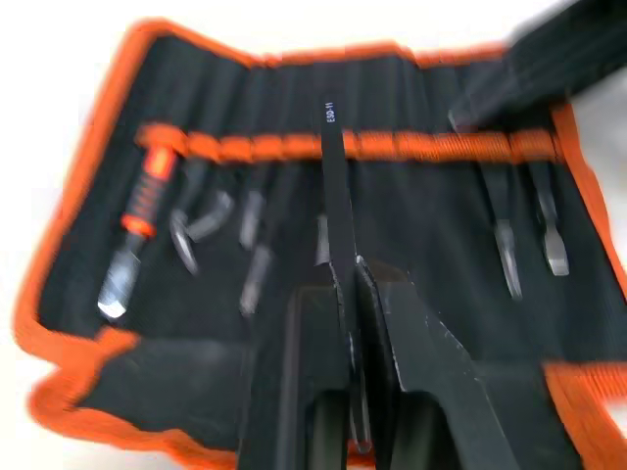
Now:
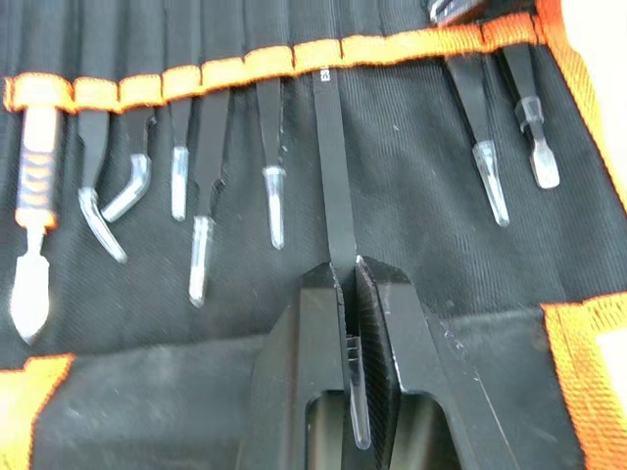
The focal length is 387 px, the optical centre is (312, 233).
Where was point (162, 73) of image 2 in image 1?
[252, 136]
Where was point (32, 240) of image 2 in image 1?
[130, 240]
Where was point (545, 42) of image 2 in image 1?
[562, 156]
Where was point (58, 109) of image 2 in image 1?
[173, 150]
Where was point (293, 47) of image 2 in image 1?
[359, 135]
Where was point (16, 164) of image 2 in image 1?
[131, 184]
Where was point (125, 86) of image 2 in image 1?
[224, 142]
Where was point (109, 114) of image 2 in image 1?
[209, 161]
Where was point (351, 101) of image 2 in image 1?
[398, 180]
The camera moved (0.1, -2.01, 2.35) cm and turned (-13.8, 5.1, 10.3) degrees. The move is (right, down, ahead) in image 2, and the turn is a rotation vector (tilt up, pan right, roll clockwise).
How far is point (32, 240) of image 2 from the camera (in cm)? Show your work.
Match in image 1: (130, 240)
Lens distortion: small
Corrected for the turn = (130, 240) rotated by (13.8, -5.1, -10.3) degrees = (79, 182)
Shift in y = 182 − 240 = -58 px
Pixels from centre = 182 − 233 = -51 px
Depth = (focal length × move down − pixels from centre × move ahead) ÷ shift = (387 × (-2.01) − (-51) × 2.35) ÷ (-58) = (-777.87 − (-119.85)) ÷ (-58) = -658.02 ÷ (-58) = 11.3 cm
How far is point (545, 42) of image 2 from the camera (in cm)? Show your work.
Match in image 1: (562, 156)
Lens distortion: small
Corrected for the turn = (562, 156) rotated by (13.8, -5.1, -10.3) degrees = (510, 16)
Shift in x = 510 − 545 = -35 px
Pixels from centre = 510 − 312 = 198 px
Depth = (focal length × move right − pixels from centre × move ahead) ÷ shift = (387 × 0.1 − 198 × 2.35) ÷ (-35) = (38.7 − 465.3) ÷ (-35) = -426.6 ÷ (-35) = 12.2 cm
